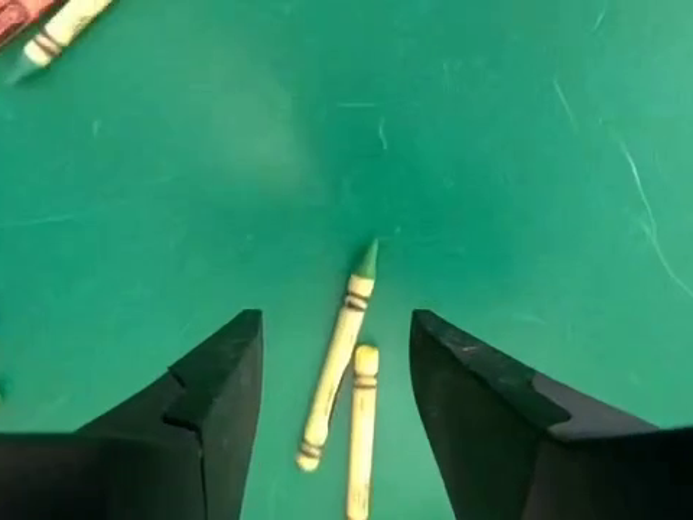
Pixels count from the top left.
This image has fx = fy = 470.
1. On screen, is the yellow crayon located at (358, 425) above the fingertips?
No.
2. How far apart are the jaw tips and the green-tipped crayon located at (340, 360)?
The straight-line distance between the gripper tips and the green-tipped crayon located at (340, 360) is 66 mm.
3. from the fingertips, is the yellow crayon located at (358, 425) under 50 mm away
no
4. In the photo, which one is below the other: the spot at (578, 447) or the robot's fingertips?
In the photo, the spot at (578, 447) is below the robot's fingertips.
